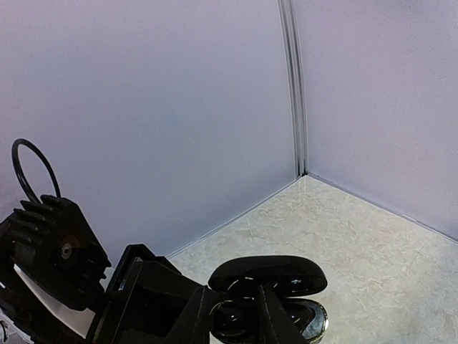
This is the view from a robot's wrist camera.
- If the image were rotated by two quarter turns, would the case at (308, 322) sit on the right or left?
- left
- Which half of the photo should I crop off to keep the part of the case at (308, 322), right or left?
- left
